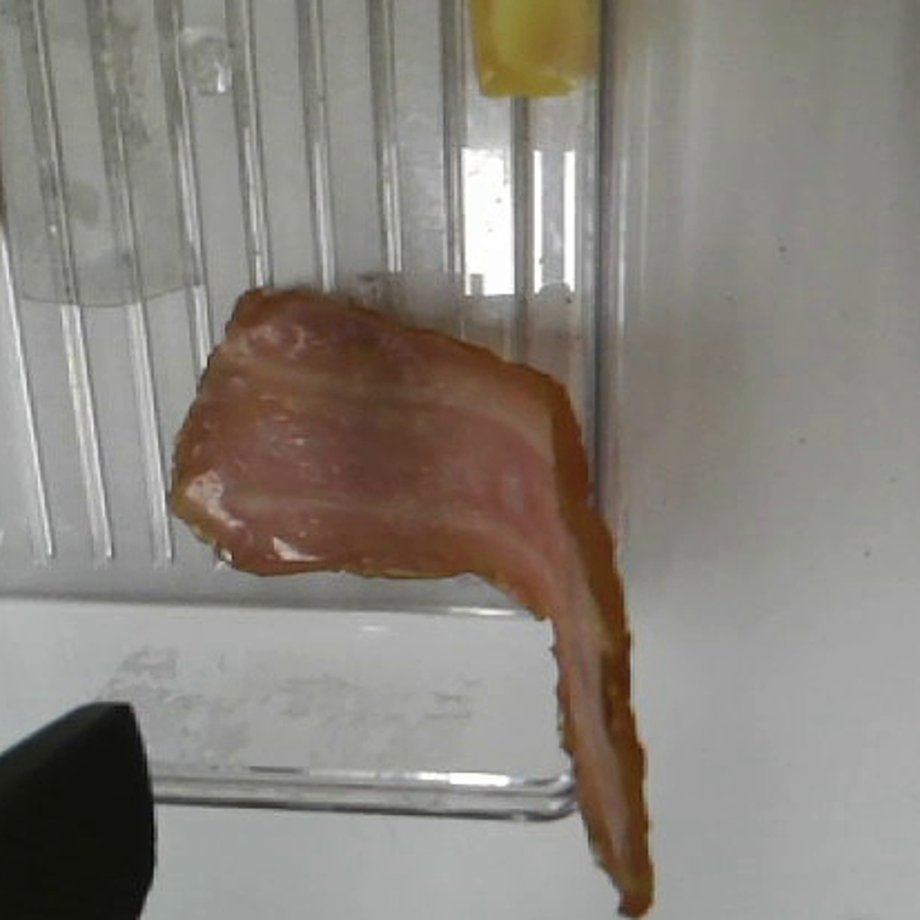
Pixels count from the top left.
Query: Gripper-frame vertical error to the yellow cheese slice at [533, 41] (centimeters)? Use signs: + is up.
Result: +7.6
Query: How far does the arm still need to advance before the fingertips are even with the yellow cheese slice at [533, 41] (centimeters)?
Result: 6.3
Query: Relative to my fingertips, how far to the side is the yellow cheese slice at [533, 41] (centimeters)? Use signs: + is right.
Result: -0.7
